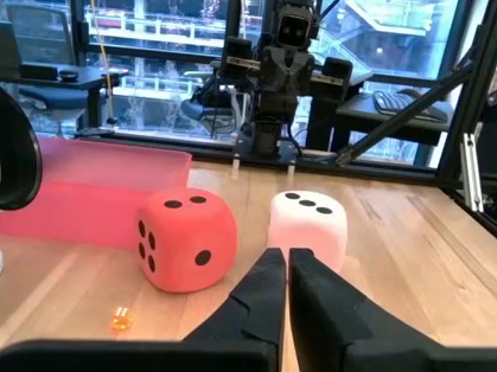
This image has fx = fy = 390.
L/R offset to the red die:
57 mm left
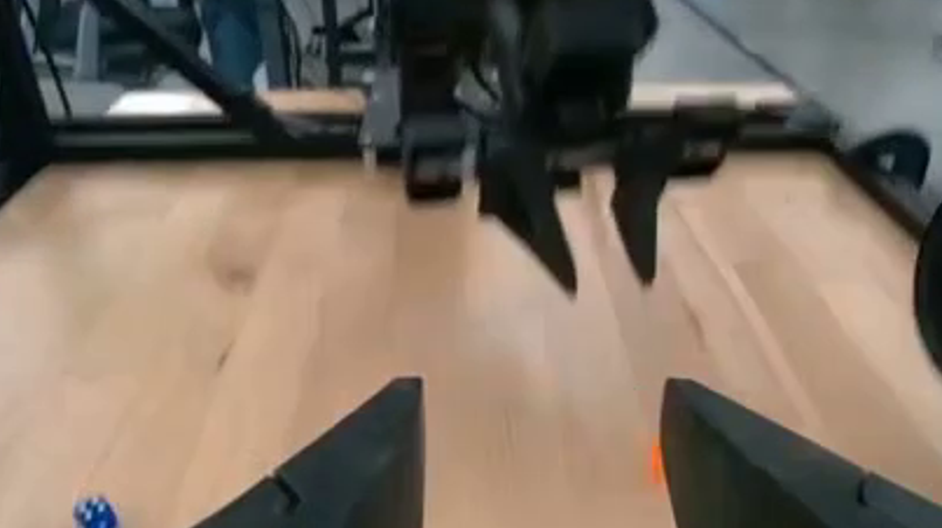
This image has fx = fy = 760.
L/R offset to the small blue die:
181 mm left
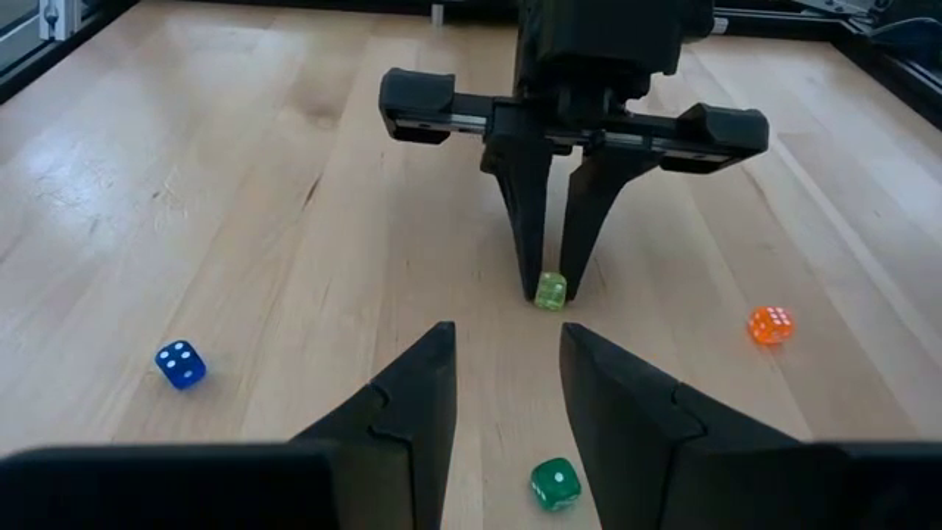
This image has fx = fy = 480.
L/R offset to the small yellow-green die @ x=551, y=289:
29 mm right
